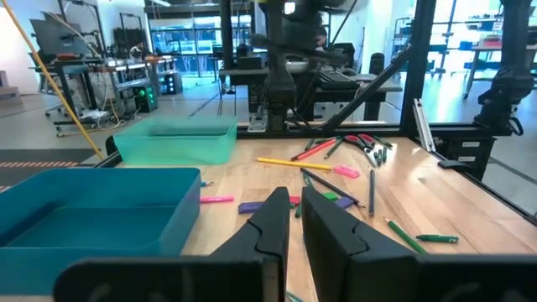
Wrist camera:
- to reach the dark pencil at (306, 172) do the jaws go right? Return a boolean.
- true
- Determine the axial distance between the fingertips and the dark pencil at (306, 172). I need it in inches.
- 16.0 inches
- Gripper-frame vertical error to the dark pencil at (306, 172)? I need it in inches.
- down by 6.6 inches
